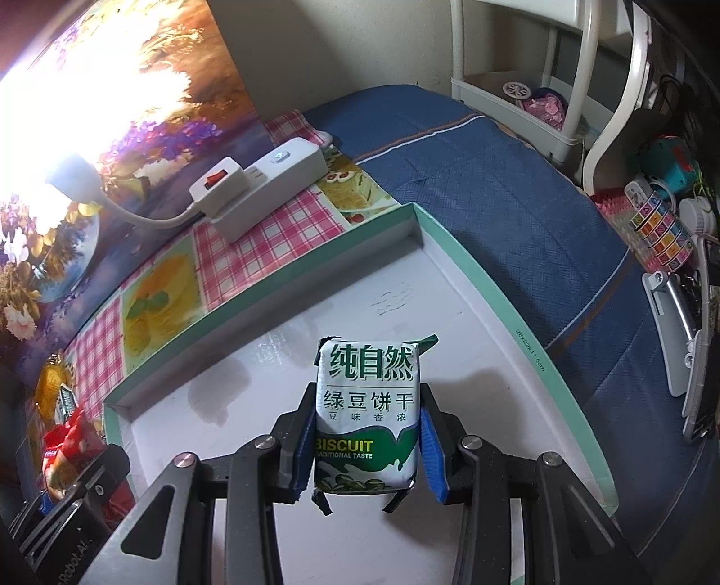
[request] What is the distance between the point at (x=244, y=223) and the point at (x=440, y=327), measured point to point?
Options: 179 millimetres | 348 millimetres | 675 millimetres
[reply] 179 millimetres
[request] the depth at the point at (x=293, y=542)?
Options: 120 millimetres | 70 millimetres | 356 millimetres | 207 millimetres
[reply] 120 millimetres
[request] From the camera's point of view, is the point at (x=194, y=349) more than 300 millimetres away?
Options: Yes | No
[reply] No
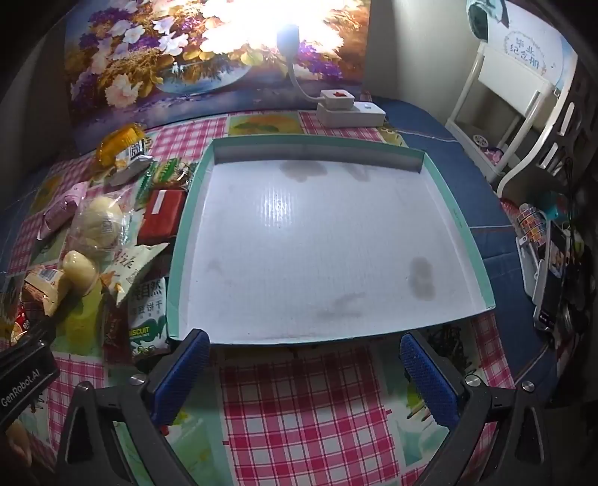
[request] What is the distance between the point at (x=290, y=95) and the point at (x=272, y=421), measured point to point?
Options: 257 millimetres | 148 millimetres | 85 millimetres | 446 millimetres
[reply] 446 millimetres
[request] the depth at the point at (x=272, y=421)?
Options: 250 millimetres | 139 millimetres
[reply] 139 millimetres
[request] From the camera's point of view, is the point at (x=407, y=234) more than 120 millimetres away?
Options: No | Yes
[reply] Yes
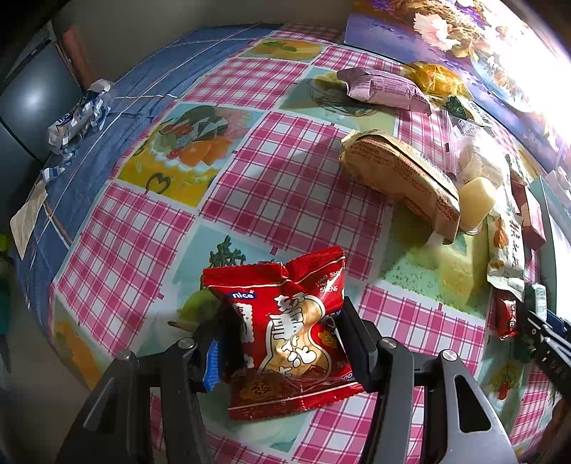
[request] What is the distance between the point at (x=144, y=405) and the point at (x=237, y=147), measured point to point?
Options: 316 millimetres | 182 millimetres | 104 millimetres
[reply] 182 millimetres
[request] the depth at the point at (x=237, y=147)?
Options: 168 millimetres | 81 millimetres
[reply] 168 millimetres
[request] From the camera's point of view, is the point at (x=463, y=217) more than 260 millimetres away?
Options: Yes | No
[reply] No
